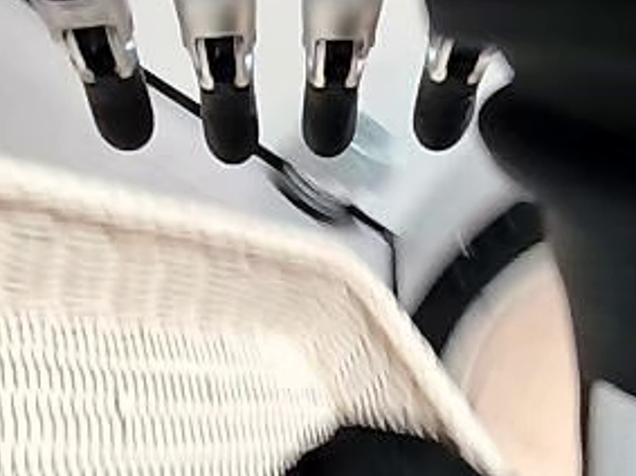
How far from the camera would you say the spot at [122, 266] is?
35.8 cm.

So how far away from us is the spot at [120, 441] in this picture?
31.0 cm.

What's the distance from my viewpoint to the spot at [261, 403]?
38.6 cm.

